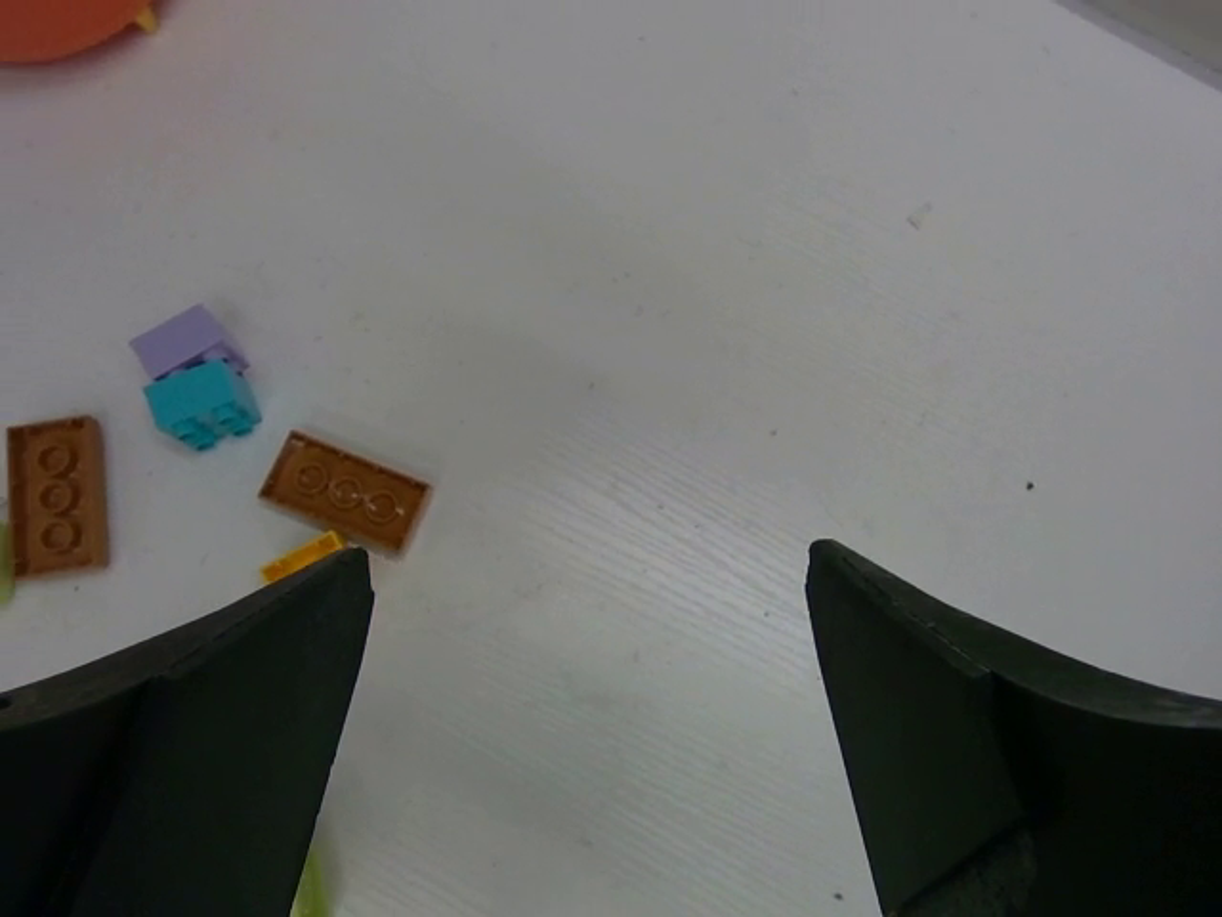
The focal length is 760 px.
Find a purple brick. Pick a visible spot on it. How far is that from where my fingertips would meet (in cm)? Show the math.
Where the fingertips would meet: at (588, 561), depth: about 14.9 cm
Purple brick: at (193, 339), depth: about 30.2 cm
Forward = object depth - fingertip depth = 30.2 - 14.9 = 15.3 cm
Right of the fingertips: about -16.5 cm
Down from the fingertips: about -7.0 cm
Distance = sqrt(forward^2 + right^2 + down^2) = sqrt(15.3^2 + (-16.5)^2 + (-7.0)^2) = 23.6 cm
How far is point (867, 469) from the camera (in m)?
0.354
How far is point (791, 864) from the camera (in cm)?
30.9
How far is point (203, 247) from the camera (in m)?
0.343
